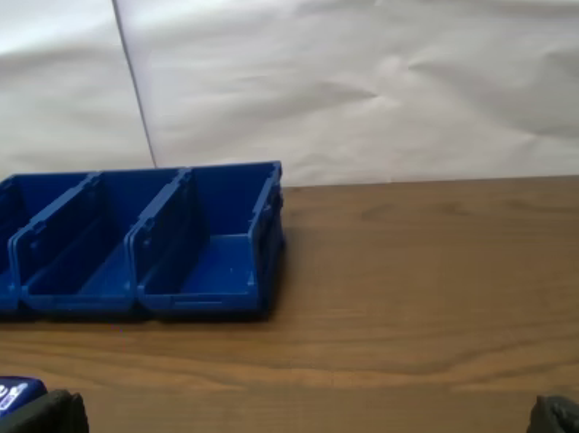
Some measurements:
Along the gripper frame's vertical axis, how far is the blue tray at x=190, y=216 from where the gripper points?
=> down: 11.9 cm
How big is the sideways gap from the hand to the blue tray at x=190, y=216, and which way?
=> left: 12.6 cm
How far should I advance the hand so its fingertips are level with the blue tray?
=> ~35.1 cm
